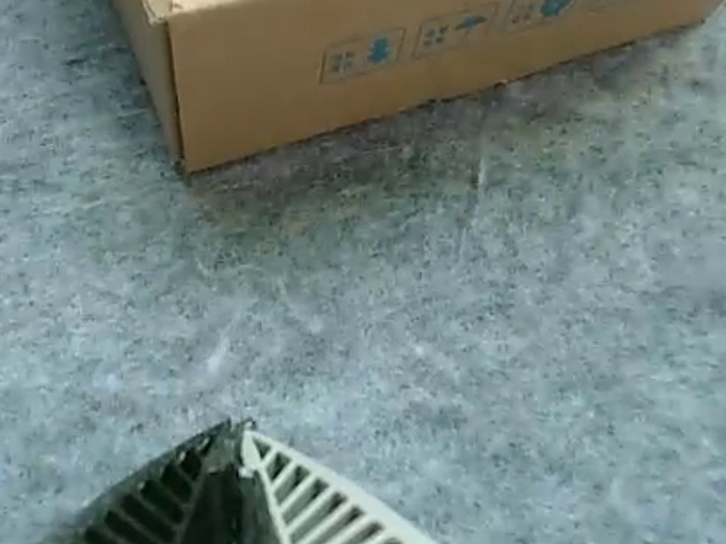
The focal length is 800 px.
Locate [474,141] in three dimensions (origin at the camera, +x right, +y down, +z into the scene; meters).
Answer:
(0.027, -0.032, 0.204)

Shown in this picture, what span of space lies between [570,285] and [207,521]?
0.108 metres

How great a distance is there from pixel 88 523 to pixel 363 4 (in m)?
0.111

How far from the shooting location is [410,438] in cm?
16.9

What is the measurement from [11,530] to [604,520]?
0.390 ft

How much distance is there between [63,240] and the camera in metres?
0.180

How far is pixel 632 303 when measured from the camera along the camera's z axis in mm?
188

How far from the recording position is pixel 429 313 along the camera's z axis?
18.2cm

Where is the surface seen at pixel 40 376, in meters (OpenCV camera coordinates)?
(-0.069, 0.022, 0.166)

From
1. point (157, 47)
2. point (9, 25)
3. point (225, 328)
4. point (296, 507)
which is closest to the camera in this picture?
point (296, 507)

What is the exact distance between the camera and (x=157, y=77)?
17.0 cm

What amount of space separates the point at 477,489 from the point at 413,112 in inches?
3.72

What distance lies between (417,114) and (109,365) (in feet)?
0.321

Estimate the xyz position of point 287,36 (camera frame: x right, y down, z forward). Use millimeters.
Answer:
(-15, -46, 159)

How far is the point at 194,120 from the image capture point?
0.561ft

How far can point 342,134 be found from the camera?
0.660 ft

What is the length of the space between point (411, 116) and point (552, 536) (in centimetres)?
10.5

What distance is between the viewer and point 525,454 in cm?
17.0

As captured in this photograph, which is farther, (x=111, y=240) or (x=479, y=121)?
(x=479, y=121)

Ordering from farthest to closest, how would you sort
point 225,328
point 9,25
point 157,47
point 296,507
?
point 9,25 → point 225,328 → point 157,47 → point 296,507

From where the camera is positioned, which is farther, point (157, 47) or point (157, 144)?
point (157, 144)

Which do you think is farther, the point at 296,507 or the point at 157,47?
the point at 157,47

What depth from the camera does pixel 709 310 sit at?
0.622 ft
